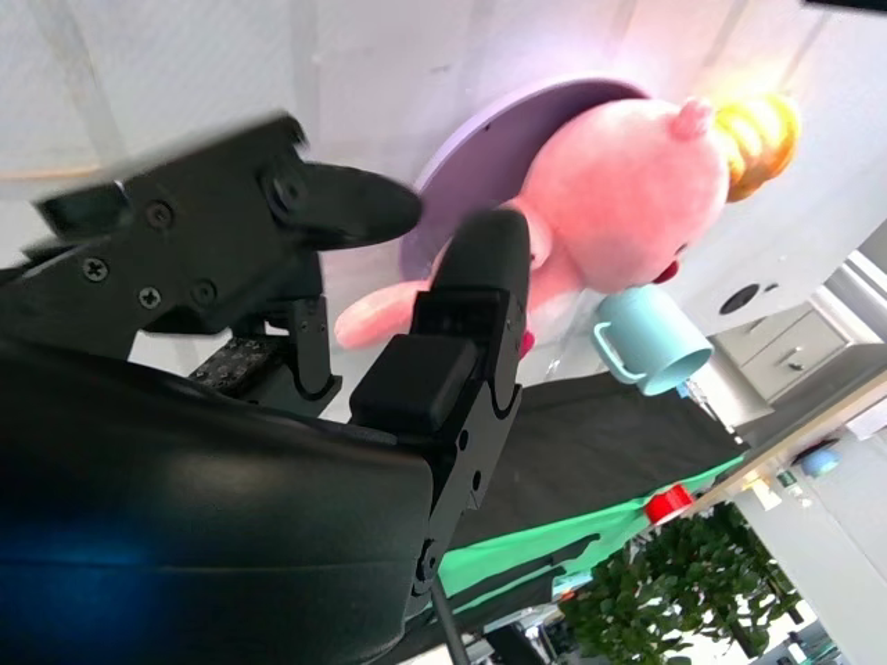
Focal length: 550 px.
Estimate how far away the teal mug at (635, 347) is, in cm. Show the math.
Physical size ≈ 8.8 cm
Endpoints: (610, 369), (679, 309)
Size in the image = sqrt((679 - 610)^2 + (369 - 309)^2) = 91 px
Depth = focal length * physical size / size in the image = 550 * 8.8 / 91 = 53.2 cm
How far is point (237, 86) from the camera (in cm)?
24.0
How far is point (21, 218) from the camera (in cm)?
24.2
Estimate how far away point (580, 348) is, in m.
0.61
